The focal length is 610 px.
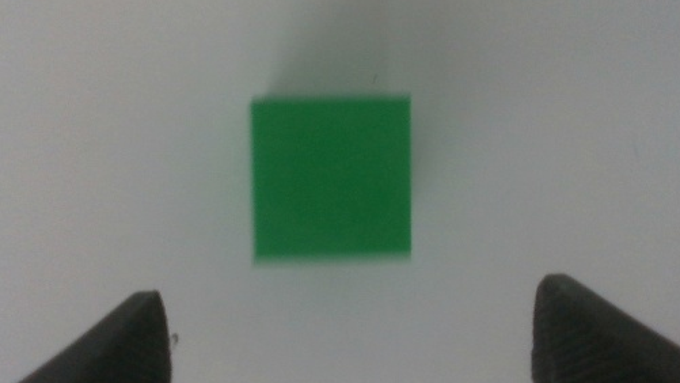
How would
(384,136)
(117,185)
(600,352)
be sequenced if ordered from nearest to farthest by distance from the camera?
1. (600,352)
2. (384,136)
3. (117,185)

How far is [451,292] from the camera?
0.242 metres

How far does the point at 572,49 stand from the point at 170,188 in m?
0.163

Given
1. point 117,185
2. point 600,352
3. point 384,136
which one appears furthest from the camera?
point 117,185

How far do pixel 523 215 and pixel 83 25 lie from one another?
0.590 feet

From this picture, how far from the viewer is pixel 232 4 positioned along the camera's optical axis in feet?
0.747

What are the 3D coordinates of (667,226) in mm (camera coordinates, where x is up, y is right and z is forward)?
(-14, 129, 245)

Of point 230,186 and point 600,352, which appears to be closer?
point 600,352

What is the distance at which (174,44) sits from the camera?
0.745ft

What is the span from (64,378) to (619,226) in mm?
217

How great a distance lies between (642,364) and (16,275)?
21.6 cm

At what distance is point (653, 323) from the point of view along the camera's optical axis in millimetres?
248

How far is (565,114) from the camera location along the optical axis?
9.42 inches

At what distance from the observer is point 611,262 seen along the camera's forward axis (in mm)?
245

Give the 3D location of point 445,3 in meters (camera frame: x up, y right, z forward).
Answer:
(0.072, 0.040, 0.233)

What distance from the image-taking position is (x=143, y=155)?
230 mm

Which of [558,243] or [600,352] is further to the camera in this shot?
[558,243]

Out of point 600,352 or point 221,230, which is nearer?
point 600,352

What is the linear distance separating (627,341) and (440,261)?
15.1 cm

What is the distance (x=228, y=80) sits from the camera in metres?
0.230

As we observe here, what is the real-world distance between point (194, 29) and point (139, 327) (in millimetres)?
150

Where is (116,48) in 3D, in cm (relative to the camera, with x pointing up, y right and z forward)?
(5.3, -8.2, 22.5)

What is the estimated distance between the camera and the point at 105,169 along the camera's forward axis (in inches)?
9.02
